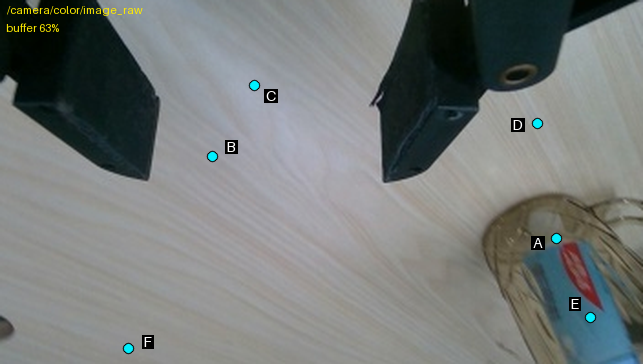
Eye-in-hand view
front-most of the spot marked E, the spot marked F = spot marked E
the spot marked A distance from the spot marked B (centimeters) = 19.7
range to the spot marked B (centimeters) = 20.6
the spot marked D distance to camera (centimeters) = 21.8
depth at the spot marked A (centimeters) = 23.0
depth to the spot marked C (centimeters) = 18.4
